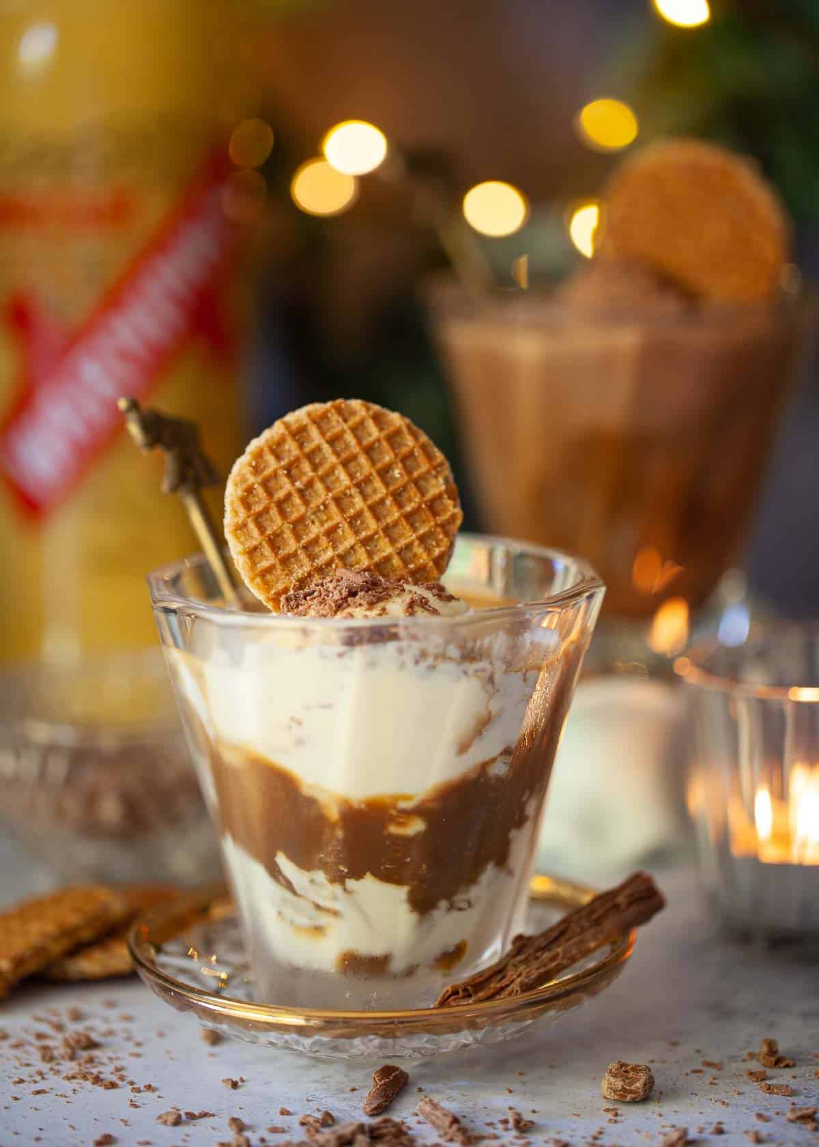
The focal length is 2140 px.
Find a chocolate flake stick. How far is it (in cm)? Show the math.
Pixel: (561, 943)
Opposite edges: (435, 1005), (657, 888)
Apparent size = √((657 - 435)² + (1005 - 888)²) = 251 px
Physical size ≈ 4.8 cm
Distance = focal length × physical size / apparent size = 2140 × 4.8 / 251 = 40.9 cm
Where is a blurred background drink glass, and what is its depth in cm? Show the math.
Pixel: (620, 497)
Opposite edges: (615, 267), (624, 864)
Apparent size = √((624 - 615)² + (864 - 267)²) = 597 px
Physical size ≈ 16.3 cm
Distance = focal length × physical size / apparent size = 2140 × 16.3 / 597 = 58.4 cm
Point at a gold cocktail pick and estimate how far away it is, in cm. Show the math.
Pixel: (183, 478)
Opposite edges: (133, 398), (237, 602)
Apparent size = √((237 - 133)² + (602 - 398)²) = 229 px
Physical size ≈ 4.7 cm
Distance = focal length × physical size / apparent size = 2140 × 4.7 / 229 = 43.9 cm
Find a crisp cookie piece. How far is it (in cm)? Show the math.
Pixel: (340, 500)
Opposite edges: (225, 516), (454, 484)
Apparent size = √((454 - 225)² + (516 - 484)²) = 231 px
Physical size ≈ 4.5 cm
Distance = focal length × physical size / apparent size = 2140 × 4.5 / 231 = 41.7 cm
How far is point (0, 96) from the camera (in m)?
0.593
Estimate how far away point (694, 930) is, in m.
0.472
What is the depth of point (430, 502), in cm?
42.0
